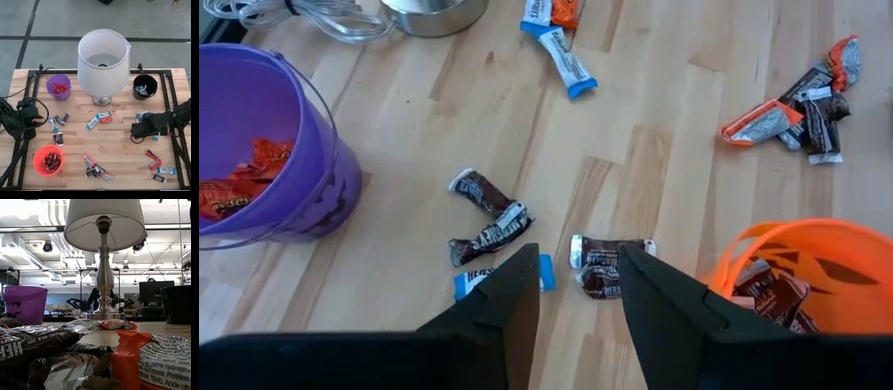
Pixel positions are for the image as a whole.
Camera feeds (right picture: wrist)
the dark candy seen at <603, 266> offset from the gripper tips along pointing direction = 17.8 cm
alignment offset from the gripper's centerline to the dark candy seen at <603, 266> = 3.7 cm to the right / 10.9 cm down
